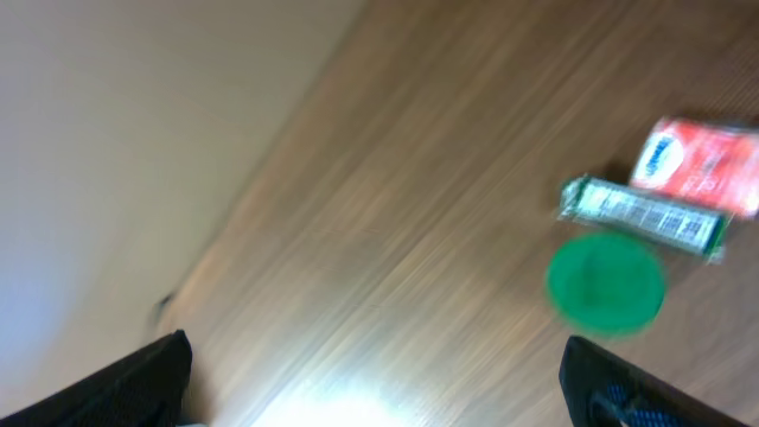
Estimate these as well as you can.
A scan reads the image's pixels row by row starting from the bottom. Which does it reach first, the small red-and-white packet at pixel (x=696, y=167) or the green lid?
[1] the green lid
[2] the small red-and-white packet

1

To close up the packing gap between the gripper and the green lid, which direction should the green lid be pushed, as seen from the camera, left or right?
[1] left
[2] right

1

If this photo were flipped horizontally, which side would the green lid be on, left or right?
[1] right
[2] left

2

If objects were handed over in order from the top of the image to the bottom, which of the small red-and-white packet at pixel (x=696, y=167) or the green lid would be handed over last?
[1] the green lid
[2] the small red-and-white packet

1

